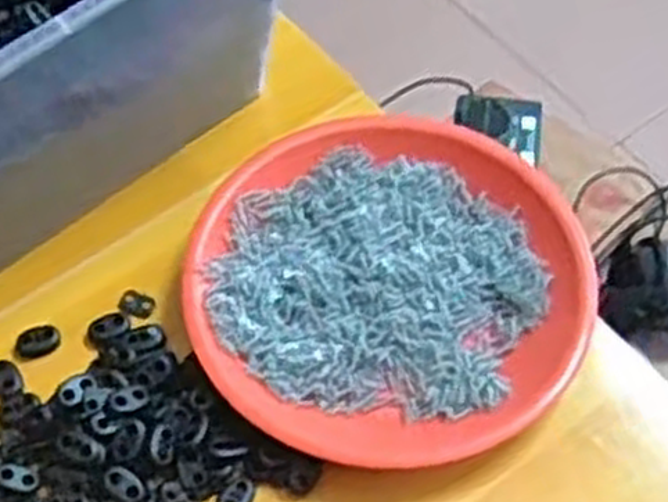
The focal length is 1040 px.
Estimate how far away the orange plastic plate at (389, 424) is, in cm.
51.2
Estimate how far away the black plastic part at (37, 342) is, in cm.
51.8
